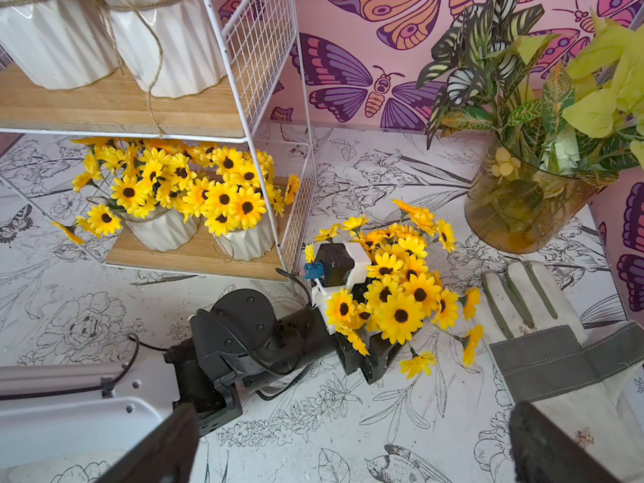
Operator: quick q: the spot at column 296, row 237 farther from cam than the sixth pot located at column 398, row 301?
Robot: Yes
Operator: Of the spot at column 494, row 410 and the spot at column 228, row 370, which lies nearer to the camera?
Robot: The spot at column 228, row 370
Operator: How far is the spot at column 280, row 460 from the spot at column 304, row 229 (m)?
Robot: 0.297 metres
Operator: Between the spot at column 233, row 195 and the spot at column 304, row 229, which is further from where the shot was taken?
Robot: The spot at column 304, row 229
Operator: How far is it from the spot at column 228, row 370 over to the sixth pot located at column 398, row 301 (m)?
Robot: 0.170 metres
